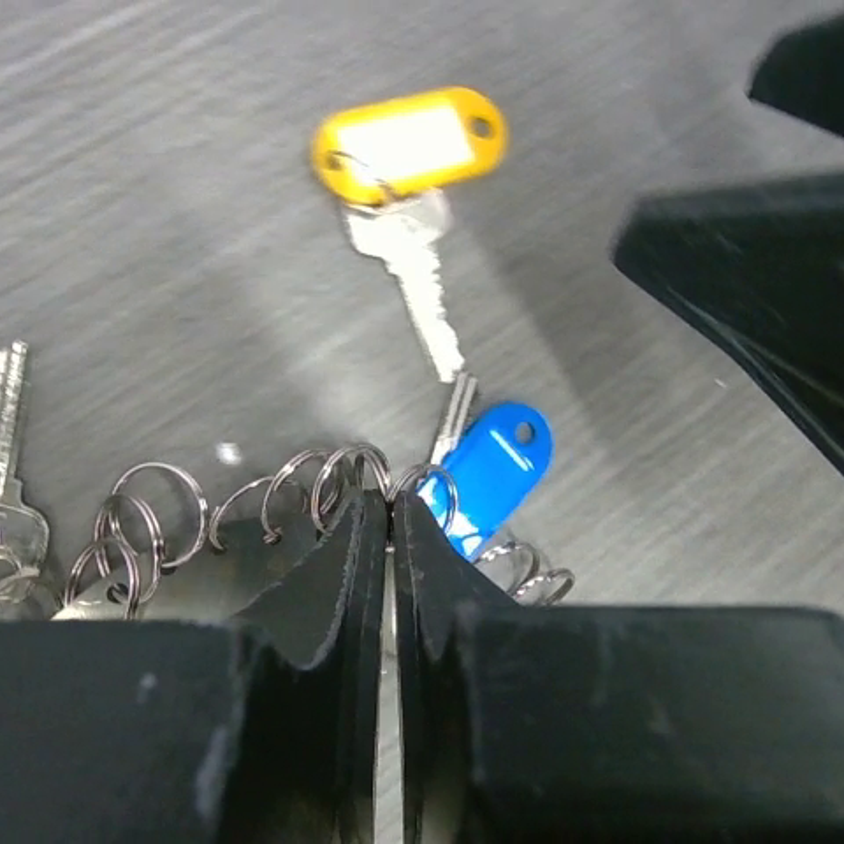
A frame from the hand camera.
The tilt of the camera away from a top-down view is 18 degrees.
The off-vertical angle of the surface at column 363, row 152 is 88 degrees.
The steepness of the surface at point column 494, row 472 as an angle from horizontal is 3 degrees.
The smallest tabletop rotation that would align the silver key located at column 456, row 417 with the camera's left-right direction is 67 degrees.
